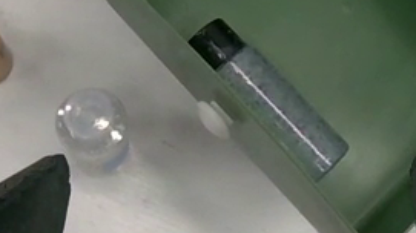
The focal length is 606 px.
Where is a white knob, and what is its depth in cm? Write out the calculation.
Pixel: (212, 115)
Opposite edges: (198, 102), (229, 136)
Size in the image = √((229 - 198)² + (136 - 102)²) = 46 px
Real size ≈ 2.1 cm
Distance from the camera = focal length × real size / size in the image = 606 × 2.1 / 46 = 27.7 cm
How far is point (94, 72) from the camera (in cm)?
45.1
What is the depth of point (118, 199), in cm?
42.8
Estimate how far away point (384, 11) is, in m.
0.340
